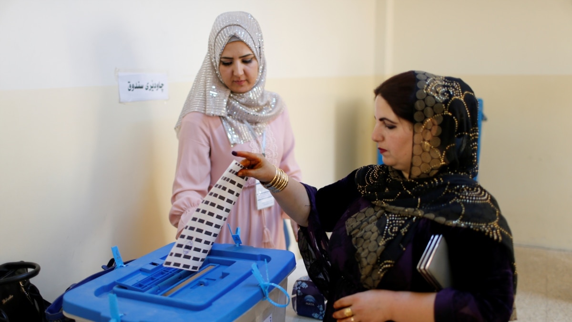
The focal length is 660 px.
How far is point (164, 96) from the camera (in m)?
2.808
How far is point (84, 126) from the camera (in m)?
2.384
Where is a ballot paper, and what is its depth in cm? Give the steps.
Location: (206, 222)
Opposite edges: (178, 267), (240, 164)
Size in the image = √((240 - 178)² + (267 - 164)²) = 120 px
True size ≈ 33.4 cm
Depth = focal length × true size / size in the image = 660 × 33.4 / 120 = 183.7 cm
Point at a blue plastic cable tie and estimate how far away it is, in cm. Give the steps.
Location: (268, 285)
Opposite edges: (252, 263), (285, 306)
Size in the image = √((285 - 252)² + (306 - 263)²) = 54 px
True size ≈ 14.1 cm
Depth = focal length × true size / size in the image = 660 × 14.1 / 54 = 172.3 cm
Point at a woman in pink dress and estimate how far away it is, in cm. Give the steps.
Location: (230, 128)
Opposite edges: (230, 13), (232, 242)
Size in the image = √((232 - 230)² + (242 - 13)²) = 229 px
True size ≈ 85.9 cm
Depth = focal length × true size / size in the image = 660 × 85.9 / 229 = 247.6 cm
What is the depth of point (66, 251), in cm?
232.7
